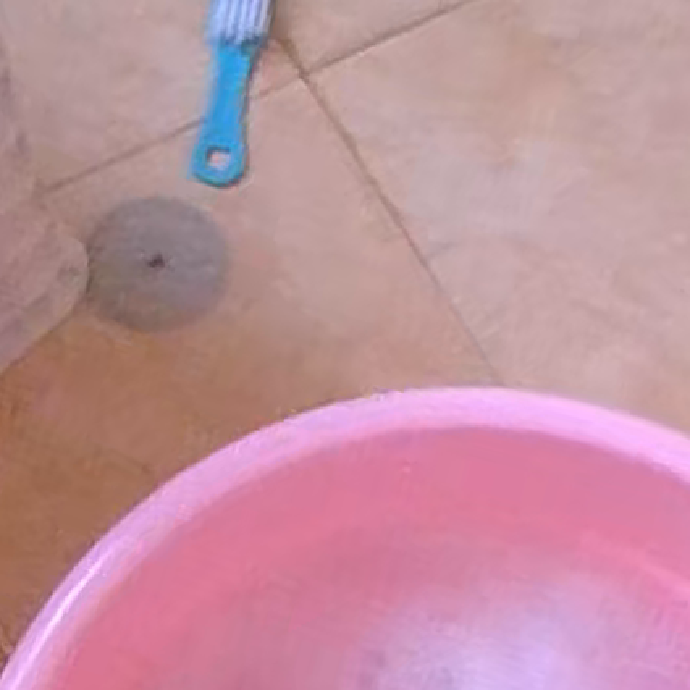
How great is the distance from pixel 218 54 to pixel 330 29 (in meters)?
0.070

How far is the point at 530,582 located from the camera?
0.532m

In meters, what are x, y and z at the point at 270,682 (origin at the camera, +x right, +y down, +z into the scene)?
(-0.032, 0.146, 0.504)

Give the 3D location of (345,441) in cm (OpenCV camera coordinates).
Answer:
(-0.1, 4.0, 48.5)

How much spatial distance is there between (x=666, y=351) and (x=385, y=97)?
8.63 inches

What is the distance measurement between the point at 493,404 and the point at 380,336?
0.166m

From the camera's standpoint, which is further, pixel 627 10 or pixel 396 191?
pixel 627 10

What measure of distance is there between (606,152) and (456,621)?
12.67 inches

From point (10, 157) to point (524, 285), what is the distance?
11.80 inches

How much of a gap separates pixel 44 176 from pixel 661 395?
35.6 centimetres

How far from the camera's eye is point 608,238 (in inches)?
27.48

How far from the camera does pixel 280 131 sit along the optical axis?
69.8 cm

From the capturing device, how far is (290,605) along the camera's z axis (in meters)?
0.503

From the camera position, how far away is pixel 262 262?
0.665 metres

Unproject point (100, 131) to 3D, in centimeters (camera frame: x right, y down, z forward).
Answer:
(-14.0, -12.1, 67.7)

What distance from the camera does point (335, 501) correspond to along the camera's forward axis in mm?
497

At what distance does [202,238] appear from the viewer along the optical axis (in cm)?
66.5

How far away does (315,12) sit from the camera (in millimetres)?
732

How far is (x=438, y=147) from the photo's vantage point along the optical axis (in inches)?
27.98
